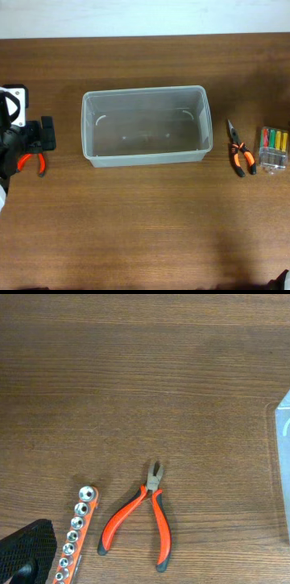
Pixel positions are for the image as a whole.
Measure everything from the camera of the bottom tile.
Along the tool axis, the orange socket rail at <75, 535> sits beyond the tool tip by 0.125 m.
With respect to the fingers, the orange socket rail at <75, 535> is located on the left.
